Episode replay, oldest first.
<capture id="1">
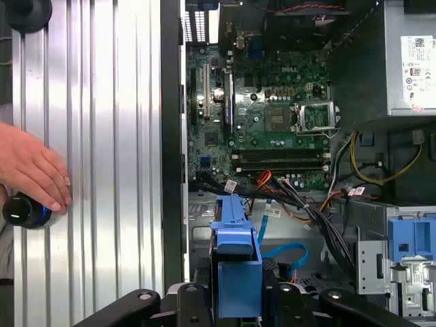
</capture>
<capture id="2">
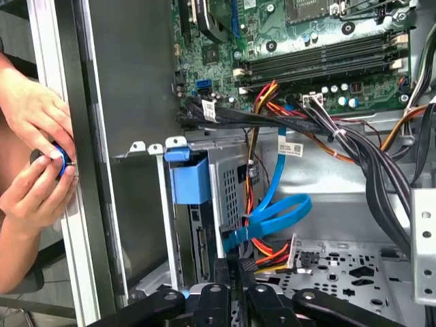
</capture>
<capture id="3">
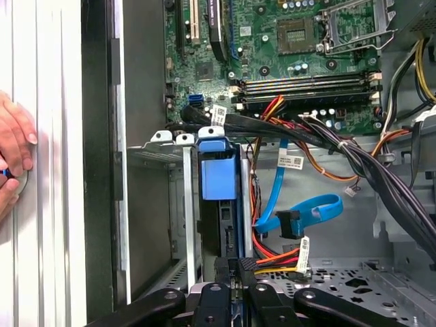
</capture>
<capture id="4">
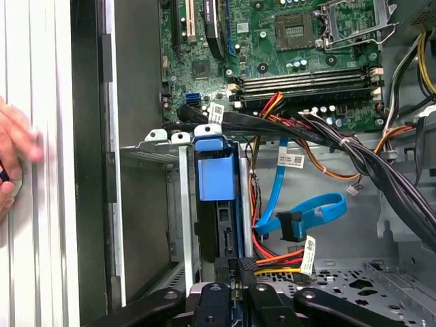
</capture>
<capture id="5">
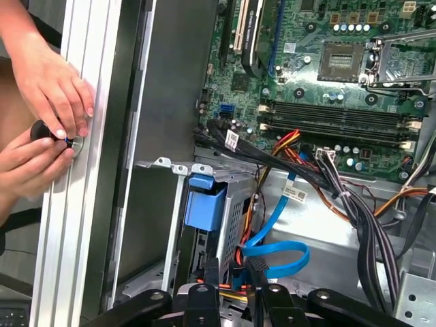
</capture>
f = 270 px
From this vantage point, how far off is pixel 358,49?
285 millimeters or so.
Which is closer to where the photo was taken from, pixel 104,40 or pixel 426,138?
That would be pixel 426,138.
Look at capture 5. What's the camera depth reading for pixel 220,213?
The depth is 208 millimeters.
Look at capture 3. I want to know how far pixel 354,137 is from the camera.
It's roughly 300 millimeters from the lens.
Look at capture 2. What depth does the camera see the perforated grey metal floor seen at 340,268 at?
260 millimeters.
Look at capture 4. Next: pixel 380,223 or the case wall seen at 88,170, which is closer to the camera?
The case wall seen at 88,170, it seems.
